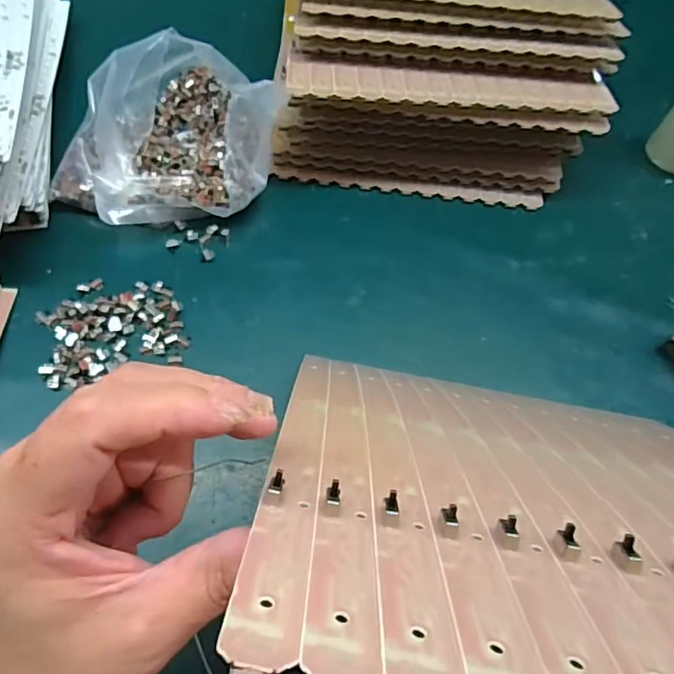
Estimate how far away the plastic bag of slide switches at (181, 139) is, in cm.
42.2
